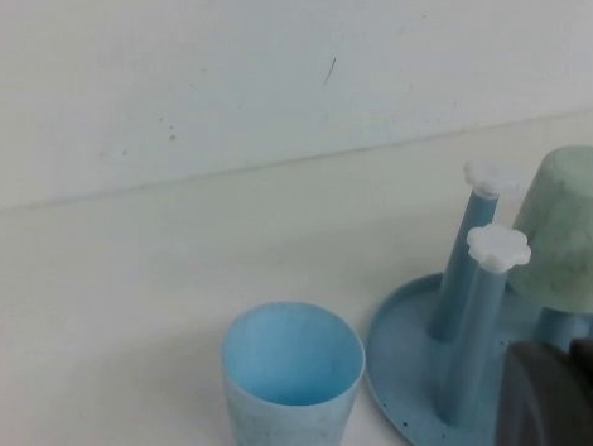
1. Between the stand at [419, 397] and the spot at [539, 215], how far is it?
~14.0 centimetres
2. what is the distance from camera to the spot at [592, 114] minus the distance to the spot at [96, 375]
~34.4 centimetres
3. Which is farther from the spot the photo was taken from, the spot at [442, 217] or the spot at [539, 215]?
the spot at [442, 217]
